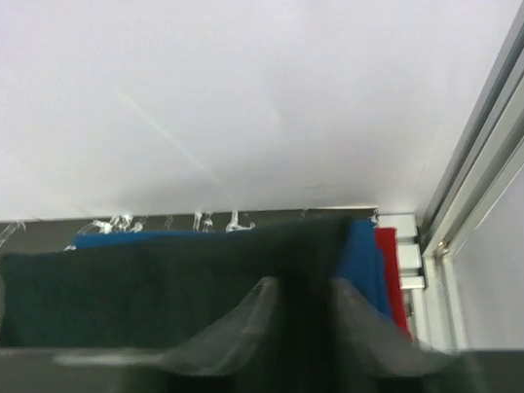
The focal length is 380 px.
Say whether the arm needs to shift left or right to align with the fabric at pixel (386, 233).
Right.
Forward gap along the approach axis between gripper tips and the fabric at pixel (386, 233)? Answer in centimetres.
10.1 cm.
